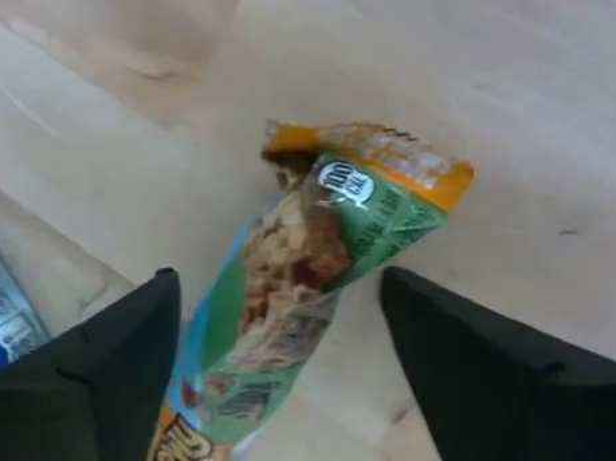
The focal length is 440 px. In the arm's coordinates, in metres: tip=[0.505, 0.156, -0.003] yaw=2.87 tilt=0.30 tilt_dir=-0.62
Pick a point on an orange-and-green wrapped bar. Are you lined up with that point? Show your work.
Orange-and-green wrapped bar: pixel (316, 268)
Spot straight below the gripper: (296, 293)
Offset right in the picture ≈ 0.008 m
Offset up in the picture ≈ 0.016 m
Picture right, in the arm's axes = (cos(yaw), sin(yaw)) = (cos(2.87), sin(2.87)) = (-0.963, 0.268)
Picture up, in the arm's axes = (-sin(yaw), cos(yaw)) = (-0.268, -0.963)
Move = offset right × picture right + offset up × picture up = 0.008 × (-0.963, 0.268) + 0.016 × (-0.268, -0.963) = (-0.012, -0.013) m
Target = tip + move = (0.505, 0.156) + (-0.012, -0.013) = (0.493, 0.143) m
Distance to move = √((-0.012)² + (-0.013)²) = 0.018 m
Lined up (within 0.02 m)? 0.018 < 0.02, so yes
